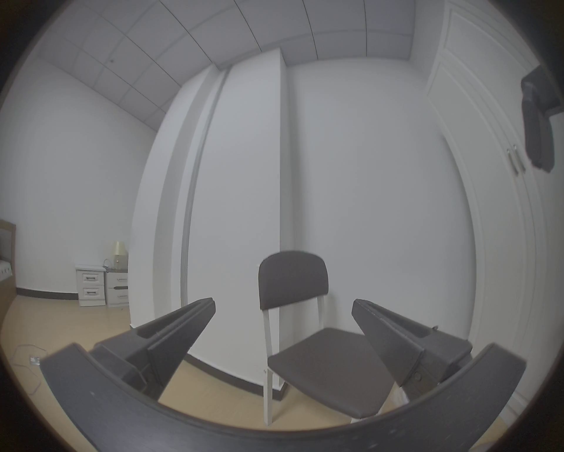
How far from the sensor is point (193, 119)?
103.6 cm

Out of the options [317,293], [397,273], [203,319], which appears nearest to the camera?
[203,319]

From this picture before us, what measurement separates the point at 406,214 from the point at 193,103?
1.88 meters

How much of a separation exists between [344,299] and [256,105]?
139.8 centimetres

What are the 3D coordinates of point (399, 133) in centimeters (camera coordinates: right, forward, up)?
(86.5, 83.0, 67.7)

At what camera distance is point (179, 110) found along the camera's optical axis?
41.15 inches

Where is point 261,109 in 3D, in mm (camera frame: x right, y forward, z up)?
(-133, 871, 791)

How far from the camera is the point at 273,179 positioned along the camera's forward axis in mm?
744

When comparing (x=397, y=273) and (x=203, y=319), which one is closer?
(x=203, y=319)

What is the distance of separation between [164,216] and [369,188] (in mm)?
1342

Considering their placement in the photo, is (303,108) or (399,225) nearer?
(399,225)

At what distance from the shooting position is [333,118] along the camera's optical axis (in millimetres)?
1013

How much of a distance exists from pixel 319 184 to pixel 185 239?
932mm

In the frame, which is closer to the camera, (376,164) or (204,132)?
(376,164)

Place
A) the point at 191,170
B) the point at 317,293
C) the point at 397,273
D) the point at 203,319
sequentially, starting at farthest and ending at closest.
the point at 191,170 → the point at 397,273 → the point at 317,293 → the point at 203,319

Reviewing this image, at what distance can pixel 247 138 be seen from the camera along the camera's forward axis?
2.791 ft

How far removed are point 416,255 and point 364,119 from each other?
40.72 inches

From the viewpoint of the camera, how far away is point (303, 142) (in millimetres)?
1054

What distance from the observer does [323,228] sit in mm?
906

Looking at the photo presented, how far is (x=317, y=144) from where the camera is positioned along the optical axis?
3.337 feet

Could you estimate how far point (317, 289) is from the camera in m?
0.63

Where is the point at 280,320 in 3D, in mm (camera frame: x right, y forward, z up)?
(-2, 631, -432)

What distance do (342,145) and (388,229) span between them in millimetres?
645
